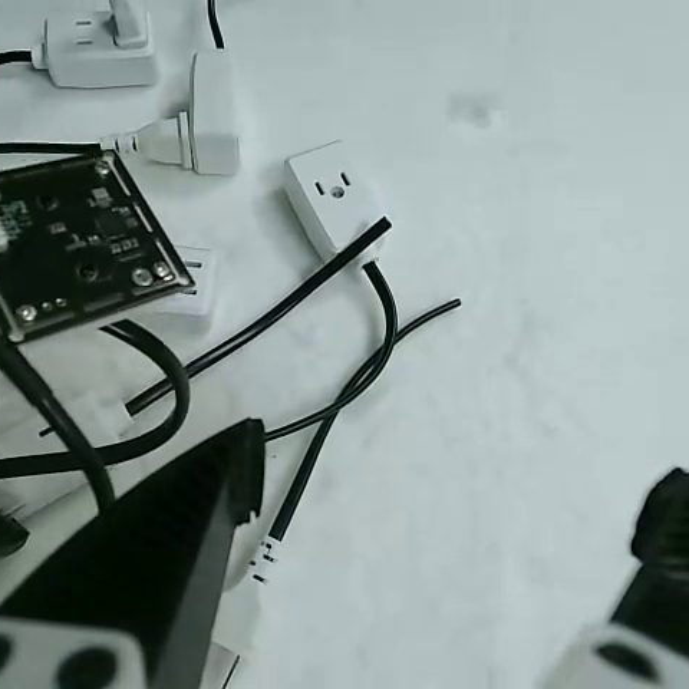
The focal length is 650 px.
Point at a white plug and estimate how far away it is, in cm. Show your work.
Pixel: (89, 49)
Edge pixels: (34, 46), (154, 42)
Size in pixels = sqrt((154 - 34)^2 + (46 - 42)^2) = 120 px
Real size: about 5.6 cm
Distance from the camera = focal length * real size / size in pixels = 650 * 5.6 / 120 = 30.3 cm
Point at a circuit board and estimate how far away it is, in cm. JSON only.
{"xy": [76, 251], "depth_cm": 14.0}
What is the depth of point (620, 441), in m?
0.258
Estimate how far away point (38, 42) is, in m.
0.318
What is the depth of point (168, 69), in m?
0.316
